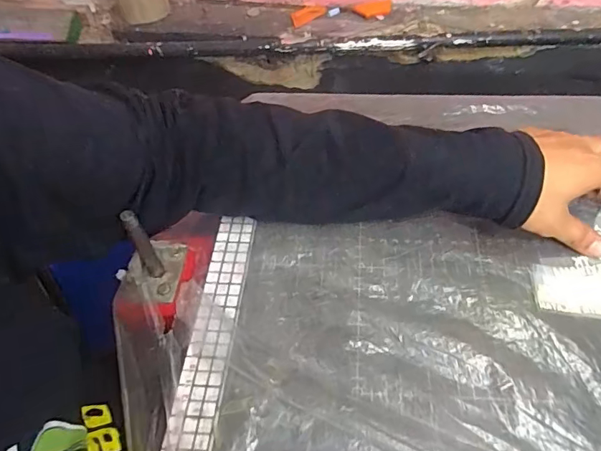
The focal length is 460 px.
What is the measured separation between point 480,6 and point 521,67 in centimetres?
13.9

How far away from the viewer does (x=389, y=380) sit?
12.55 inches

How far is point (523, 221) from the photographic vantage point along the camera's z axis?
1.055 ft

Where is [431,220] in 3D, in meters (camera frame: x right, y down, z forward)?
(0.116, -0.005, 0.398)

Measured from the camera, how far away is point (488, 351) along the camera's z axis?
12.83 inches

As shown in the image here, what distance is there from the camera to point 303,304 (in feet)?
1.182

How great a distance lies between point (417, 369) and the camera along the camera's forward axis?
1.055ft

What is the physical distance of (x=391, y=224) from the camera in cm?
39.9

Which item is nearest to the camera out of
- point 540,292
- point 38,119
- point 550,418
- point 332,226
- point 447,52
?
point 38,119

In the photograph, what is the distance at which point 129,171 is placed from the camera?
331 millimetres

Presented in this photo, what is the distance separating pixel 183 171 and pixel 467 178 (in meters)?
0.211

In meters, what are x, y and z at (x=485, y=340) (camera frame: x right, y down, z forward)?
(0.136, 0.084, 0.330)

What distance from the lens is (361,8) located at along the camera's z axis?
2.667 feet

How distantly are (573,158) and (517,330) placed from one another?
5.26 inches

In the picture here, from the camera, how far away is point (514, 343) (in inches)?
12.82

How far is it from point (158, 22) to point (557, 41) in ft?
2.342

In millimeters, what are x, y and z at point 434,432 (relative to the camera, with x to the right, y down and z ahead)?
(86, 132, 293)

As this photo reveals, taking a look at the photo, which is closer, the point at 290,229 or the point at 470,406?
the point at 470,406

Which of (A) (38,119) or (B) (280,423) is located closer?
(A) (38,119)

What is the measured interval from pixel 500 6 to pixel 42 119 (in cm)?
81.3

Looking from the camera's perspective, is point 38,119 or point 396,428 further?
point 396,428

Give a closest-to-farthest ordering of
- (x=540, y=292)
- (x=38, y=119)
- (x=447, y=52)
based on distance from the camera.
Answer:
(x=38, y=119) → (x=540, y=292) → (x=447, y=52)

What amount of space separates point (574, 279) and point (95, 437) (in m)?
0.392
